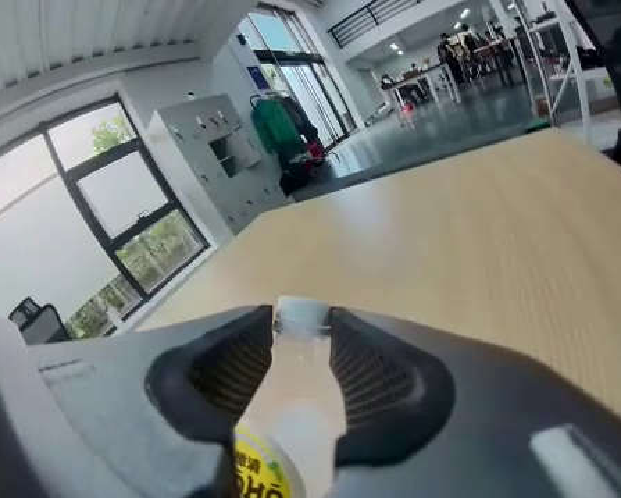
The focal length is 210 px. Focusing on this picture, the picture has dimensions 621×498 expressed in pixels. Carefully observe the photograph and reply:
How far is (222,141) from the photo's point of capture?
1.797m

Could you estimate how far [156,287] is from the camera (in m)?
1.909

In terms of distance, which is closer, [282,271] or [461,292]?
[461,292]

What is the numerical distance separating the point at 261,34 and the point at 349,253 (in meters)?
4.905

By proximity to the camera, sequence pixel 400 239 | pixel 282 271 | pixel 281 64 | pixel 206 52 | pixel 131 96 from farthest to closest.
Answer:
pixel 281 64
pixel 206 52
pixel 131 96
pixel 282 271
pixel 400 239

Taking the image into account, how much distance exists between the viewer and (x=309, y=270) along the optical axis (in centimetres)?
37.8

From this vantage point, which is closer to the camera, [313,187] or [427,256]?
[427,256]

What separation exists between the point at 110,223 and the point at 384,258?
241.5cm

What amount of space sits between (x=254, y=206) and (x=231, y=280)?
1656 mm

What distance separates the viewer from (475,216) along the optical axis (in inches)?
10.15

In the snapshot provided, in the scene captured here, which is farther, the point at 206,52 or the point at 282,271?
the point at 206,52

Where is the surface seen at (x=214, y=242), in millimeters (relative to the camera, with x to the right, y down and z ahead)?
(-1083, -47, 2254)

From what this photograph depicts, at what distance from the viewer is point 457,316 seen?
0.184 metres

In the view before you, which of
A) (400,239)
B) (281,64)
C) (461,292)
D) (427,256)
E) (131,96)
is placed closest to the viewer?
(461,292)

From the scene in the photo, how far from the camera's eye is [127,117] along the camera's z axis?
1510 millimetres

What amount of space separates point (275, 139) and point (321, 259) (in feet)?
8.700

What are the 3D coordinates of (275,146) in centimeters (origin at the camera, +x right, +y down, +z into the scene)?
(-47.6, -138.8, 260.9)

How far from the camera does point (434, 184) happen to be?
37.7cm

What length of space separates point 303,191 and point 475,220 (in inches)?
94.36

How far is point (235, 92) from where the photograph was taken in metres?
2.249

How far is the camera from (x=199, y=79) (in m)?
1.863

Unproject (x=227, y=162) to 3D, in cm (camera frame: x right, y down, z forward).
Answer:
(-84.1, -85.2, 187.9)

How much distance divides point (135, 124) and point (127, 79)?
49.9 cm
